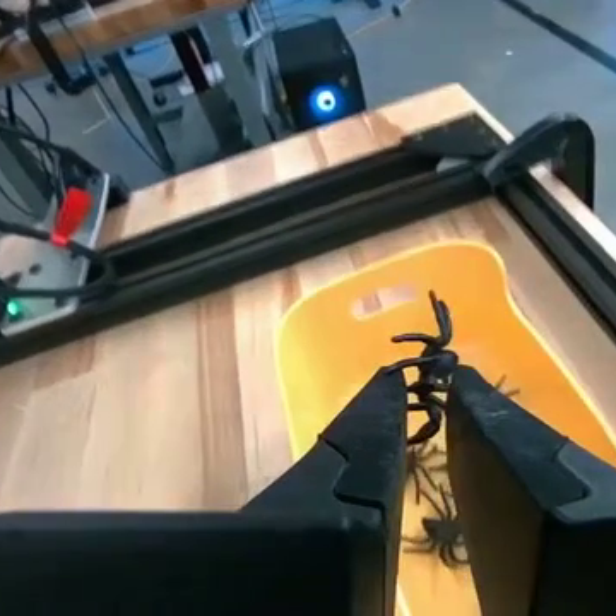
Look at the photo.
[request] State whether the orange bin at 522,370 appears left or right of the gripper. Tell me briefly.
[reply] Horizontally, the orange bin at 522,370 is offset from the gripper to the right.
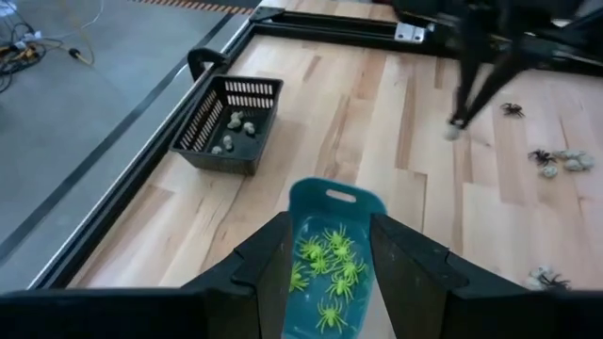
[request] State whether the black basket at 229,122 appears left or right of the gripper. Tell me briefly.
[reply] Horizontally, the black basket at 229,122 is offset from the gripper to the left.
